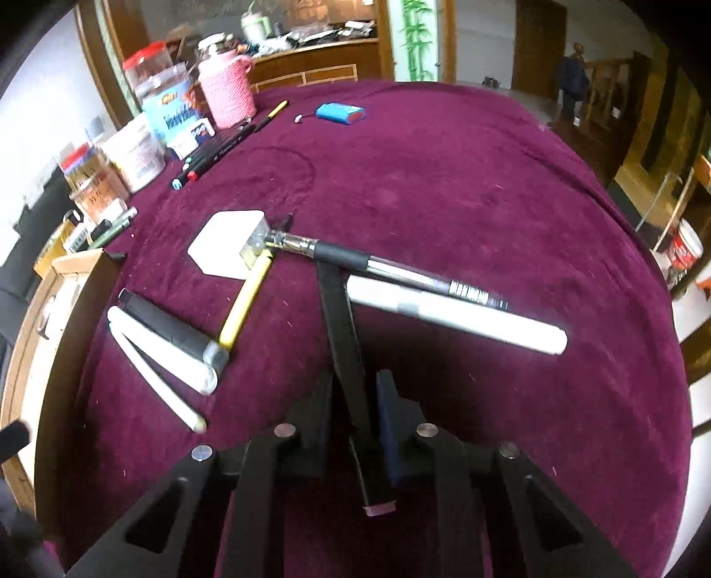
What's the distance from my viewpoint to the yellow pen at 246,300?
approximately 6.3 in
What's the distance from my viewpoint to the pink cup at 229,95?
approximately 12.5 in
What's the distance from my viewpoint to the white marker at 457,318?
approximately 5.3 in
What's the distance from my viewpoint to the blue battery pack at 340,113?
approximately 11.7 in
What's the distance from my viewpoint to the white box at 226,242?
approximately 6.5 in
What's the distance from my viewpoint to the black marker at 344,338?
approximately 5.4 in
